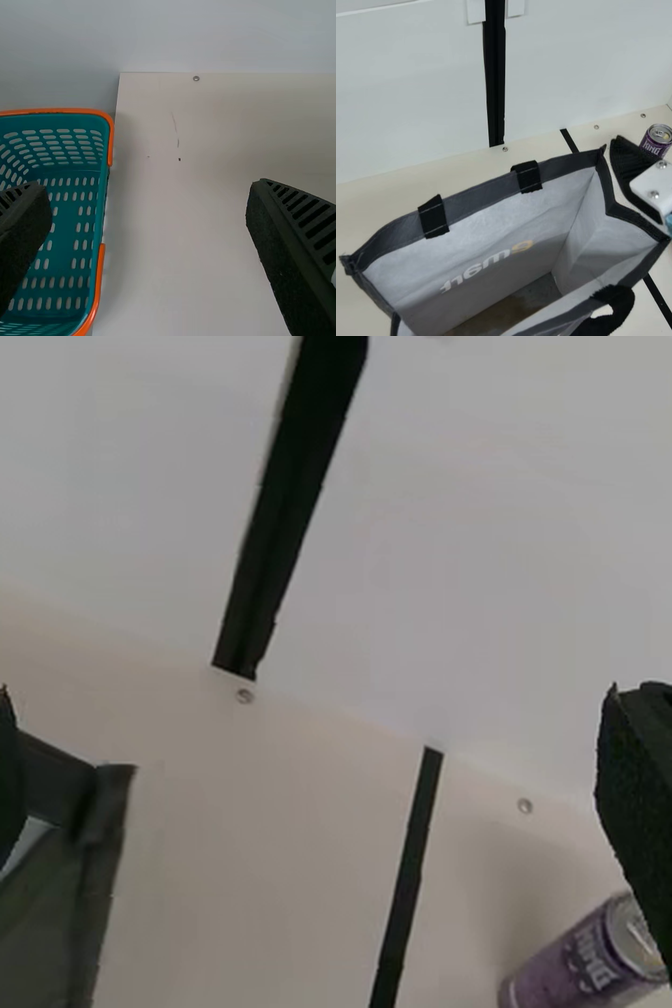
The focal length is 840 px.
Estimate the distance from the camera to the spot at pixel (x=311, y=501).
1. 26 cm
2. 57 cm
3. 123 cm
4. 268 cm

2.

Camera distance of the can @ (x=574, y=974)?
1. 52 cm
2. 164 cm
3. 93 cm
4. 290 cm

1.

How far does the camera sit from the spot at pixel (x=202, y=912)?
1. 59 cm
2. 28 cm

1.

Figure out whether the spot at pixel (x=519, y=656) or the spot at pixel (x=640, y=403) is nearer the camera.
1. the spot at pixel (x=519, y=656)
2. the spot at pixel (x=640, y=403)

2.

what depth is the spot at pixel (x=193, y=987) at
1. 56 cm
2. 110 cm

1.

Give me the range from the camera to the spot at pixel (x=664, y=643).
1. 30 cm
2. 8 cm
3. 58 cm
4. 15 cm

3.

The spot at pixel (x=234, y=582) — depth?
1. 32 cm
2. 64 cm
3. 128 cm
4. 255 cm

2.

What's the 3D distance the spot at pixel (x=311, y=501) to the can @ (x=574, y=974)?
1. 35 cm
2. 18 cm

1.

